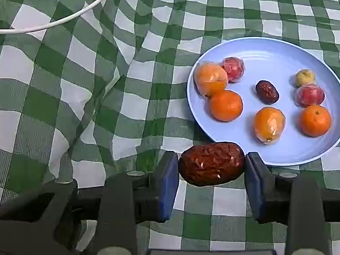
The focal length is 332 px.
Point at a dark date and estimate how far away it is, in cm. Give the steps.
Pixel: (266, 92)
Endpoints: (257, 83), (276, 102)
Span in pixels = √((276 - 257)² + (102 - 83)²) = 27 px
Actual span ≈ 3.2 cm
Depth = focal length × actual span / span in pixels = 332 × 3.2 / 27 = 39.3 cm
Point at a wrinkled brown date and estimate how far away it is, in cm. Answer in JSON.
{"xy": [212, 164], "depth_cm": 12.9}
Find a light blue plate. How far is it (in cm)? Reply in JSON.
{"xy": [316, 67], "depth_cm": 43.4}
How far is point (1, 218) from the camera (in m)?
0.067
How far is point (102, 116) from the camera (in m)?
0.345
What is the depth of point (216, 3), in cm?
53.9
